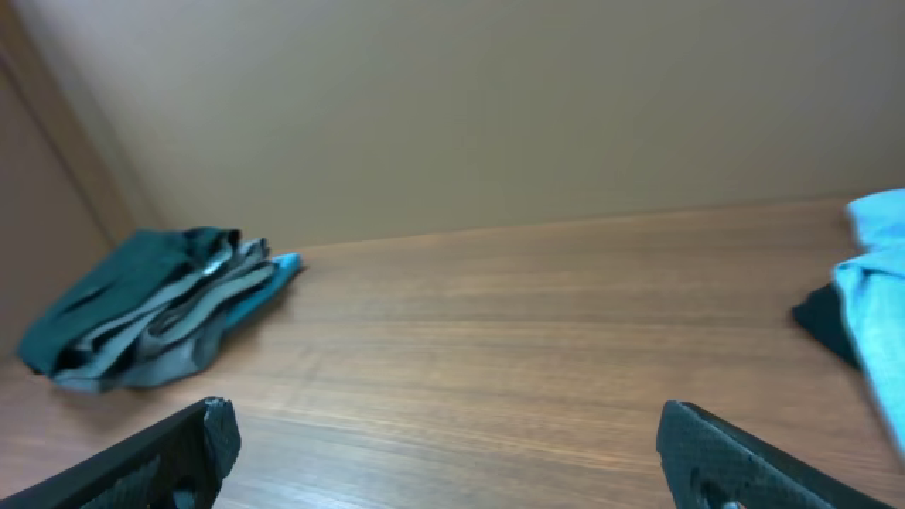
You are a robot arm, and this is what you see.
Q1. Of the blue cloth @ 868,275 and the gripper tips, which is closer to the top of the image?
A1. the blue cloth @ 868,275

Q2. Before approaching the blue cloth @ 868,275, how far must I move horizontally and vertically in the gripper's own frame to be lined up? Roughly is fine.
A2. right by 12 inches and down by 3 inches

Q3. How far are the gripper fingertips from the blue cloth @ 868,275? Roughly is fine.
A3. about 15 inches

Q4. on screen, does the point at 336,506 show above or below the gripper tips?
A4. below

